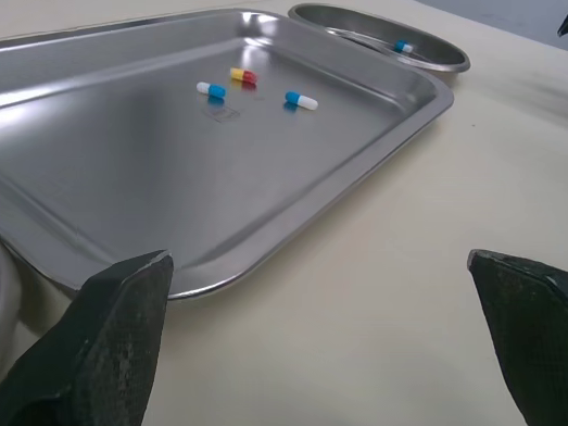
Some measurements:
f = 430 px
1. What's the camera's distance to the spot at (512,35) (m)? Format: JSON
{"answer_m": 0.618}
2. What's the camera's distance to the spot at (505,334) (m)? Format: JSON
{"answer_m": 0.086}
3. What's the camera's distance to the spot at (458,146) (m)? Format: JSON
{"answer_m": 0.297}
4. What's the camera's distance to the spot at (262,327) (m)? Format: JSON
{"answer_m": 0.153}
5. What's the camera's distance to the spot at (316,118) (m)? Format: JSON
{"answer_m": 0.293}
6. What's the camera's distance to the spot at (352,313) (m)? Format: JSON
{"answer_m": 0.165}
